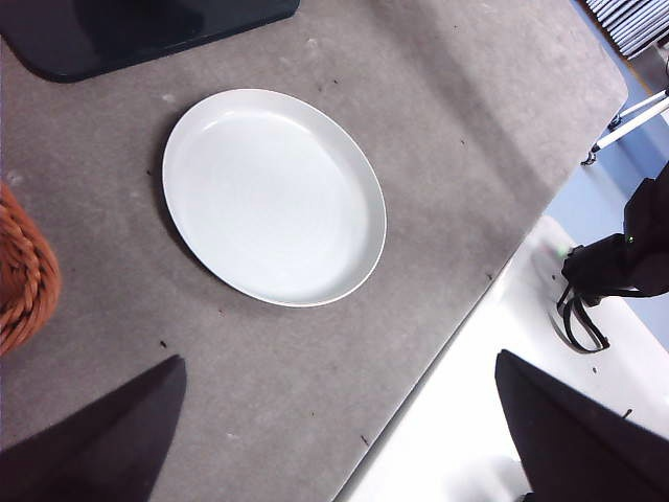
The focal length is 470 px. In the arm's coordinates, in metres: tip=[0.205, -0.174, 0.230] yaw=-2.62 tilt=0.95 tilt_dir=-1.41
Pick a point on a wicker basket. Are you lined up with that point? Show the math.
Wicker basket: at (28, 266)
Going straight down, the gripper lands at: (191, 452)
Offset right in the image ≈ -0.099 m
Offset up in the image ≈ 0.071 m
Image right, in the arm's axes = (cos(yaw), sin(yaw)) = (cos(-2.62), sin(-2.62)) = (-0.867, -0.498)
Image up, in the arm's axes = (-sin(yaw), cos(yaw)) = (0.498, -0.867)
Move = offset right × image right + offset up × image up = -0.099 × (-0.867, -0.498) + 0.071 × (0.498, -0.867) = (0.121, -0.012) m
Goal = tip + move = (0.205, -0.174) + (0.121, -0.012) = (0.326, -0.186) m
Distance to move = √(0.121² + (-0.012)²) = 0.122 m
Lined up (within 0.02 m)? 0.122 ≥ 0.02, so no
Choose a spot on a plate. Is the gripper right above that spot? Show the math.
Plate: at (275, 198)
Going straight down, the gripper lands at: (191, 452)
Offset right in the image ≈ 0.036 m
Offset up in the image ≈ 0.189 m
Image right, in the arm's axes = (cos(yaw), sin(yaw)) = (cos(-2.62), sin(-2.62)) = (-0.867, -0.498)
Image up, in the arm's axes = (-sin(yaw), cos(yaw)) = (0.498, -0.867)
Move = offset right × image right + offset up × image up = 0.036 × (-0.867, -0.498) + 0.189 × (0.498, -0.867) = (0.063, -0.182) m
Goal = tip + move = (0.205, -0.174) + (0.063, -0.182) = (0.268, -0.356) m
Distance to move = √(0.063² + (-0.182)²) = 0.193 m
Lined up (within 0.02 m)? 0.193 ≥ 0.02, so no
